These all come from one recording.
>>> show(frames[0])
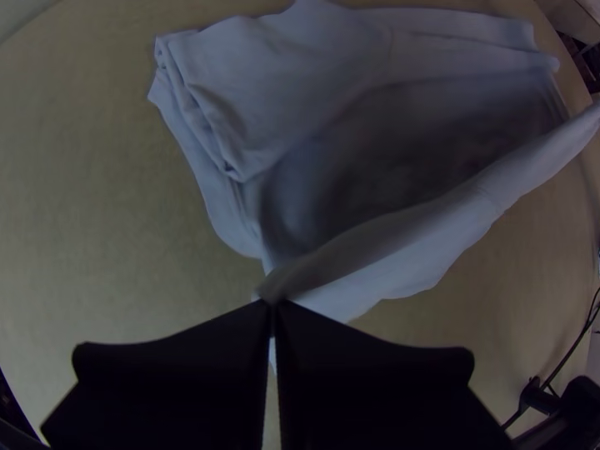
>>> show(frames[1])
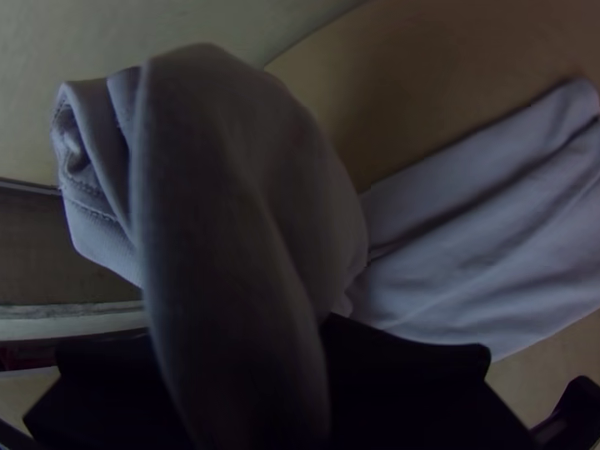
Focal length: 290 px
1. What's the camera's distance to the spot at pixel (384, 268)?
Depth: 0.252 meters.
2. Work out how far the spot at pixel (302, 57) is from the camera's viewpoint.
Close to 0.323 meters.
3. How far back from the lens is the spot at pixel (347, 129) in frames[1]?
It's about 0.285 meters away.
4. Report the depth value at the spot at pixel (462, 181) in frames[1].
It's about 0.219 meters away.
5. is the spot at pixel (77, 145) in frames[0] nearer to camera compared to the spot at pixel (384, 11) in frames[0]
yes
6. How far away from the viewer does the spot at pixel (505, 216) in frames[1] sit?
Somewhere near 0.198 meters.
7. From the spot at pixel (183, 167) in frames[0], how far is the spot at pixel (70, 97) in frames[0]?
Close to 0.155 meters.
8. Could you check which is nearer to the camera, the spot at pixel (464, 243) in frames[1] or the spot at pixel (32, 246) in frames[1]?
Closer: the spot at pixel (464, 243) in frames[1]
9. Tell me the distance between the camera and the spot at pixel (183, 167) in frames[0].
Roughly 0.207 meters.
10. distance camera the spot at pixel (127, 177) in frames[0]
About 0.199 meters from the camera.
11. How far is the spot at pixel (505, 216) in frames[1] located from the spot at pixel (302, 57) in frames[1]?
It's about 0.293 meters.
